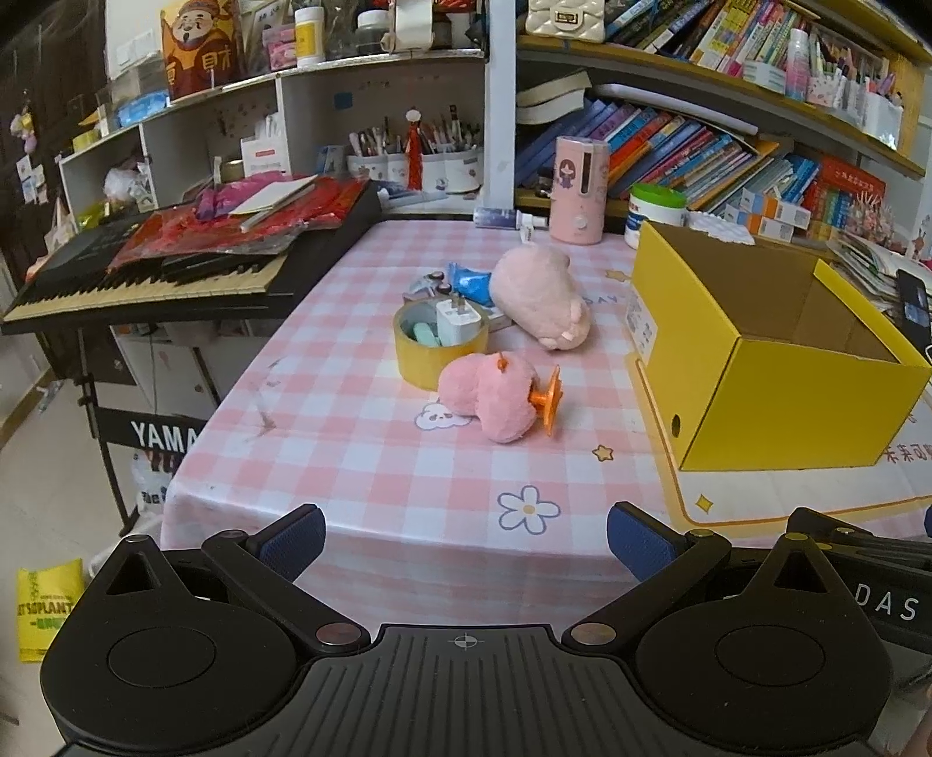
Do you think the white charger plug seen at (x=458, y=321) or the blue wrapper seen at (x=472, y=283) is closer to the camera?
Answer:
The white charger plug.
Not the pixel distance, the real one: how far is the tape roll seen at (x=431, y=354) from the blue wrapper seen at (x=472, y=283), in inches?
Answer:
4.9 in.
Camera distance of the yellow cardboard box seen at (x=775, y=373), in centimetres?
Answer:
23.2 cm.
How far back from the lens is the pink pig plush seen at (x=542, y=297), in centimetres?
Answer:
37.6 cm.
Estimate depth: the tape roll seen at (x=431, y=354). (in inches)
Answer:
13.6 in.
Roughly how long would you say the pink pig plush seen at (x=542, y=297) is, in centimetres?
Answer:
10.9 cm.
